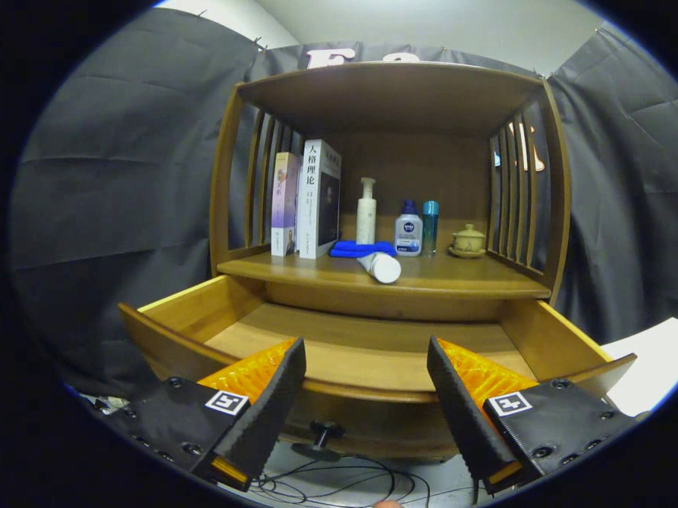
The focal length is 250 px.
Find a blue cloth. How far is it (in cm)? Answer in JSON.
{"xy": [345, 249], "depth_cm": 50.7}
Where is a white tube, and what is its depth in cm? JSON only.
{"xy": [382, 266], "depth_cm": 32.7}
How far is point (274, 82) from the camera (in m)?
0.333
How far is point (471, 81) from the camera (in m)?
0.315
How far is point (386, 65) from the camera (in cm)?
29.9
